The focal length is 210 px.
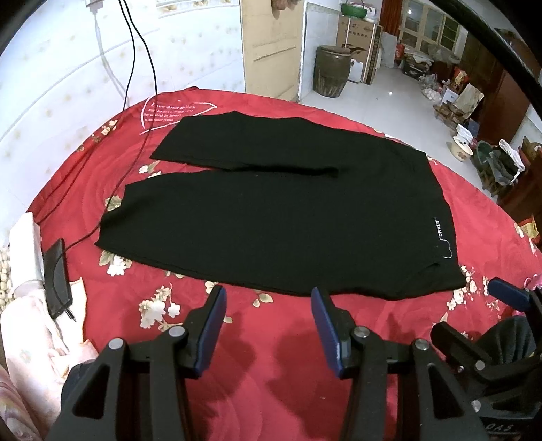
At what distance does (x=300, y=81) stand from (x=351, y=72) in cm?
111.9

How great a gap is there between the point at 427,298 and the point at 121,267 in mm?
461

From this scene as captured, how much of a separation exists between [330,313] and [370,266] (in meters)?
0.197

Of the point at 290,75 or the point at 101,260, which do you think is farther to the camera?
the point at 290,75

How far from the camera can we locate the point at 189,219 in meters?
0.299

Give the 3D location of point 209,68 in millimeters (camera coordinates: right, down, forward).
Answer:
(-236, -602, 663)

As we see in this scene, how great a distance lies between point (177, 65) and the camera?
524 mm

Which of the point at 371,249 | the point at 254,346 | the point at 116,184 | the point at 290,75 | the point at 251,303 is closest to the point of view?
the point at 254,346

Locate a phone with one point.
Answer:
[56,278]

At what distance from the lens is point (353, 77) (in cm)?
208.8

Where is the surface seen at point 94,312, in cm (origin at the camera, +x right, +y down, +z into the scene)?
(-26.5, 13.4, 21.7)

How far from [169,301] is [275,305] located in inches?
5.35

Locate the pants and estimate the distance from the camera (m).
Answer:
(277, 217), 0.301 m

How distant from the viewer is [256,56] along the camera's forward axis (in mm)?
886

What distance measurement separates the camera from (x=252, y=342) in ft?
0.718

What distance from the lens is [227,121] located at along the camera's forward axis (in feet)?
1.389

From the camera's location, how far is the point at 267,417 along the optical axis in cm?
16.6

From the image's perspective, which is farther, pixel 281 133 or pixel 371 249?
pixel 281 133

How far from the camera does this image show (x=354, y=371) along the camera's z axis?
6.3 cm
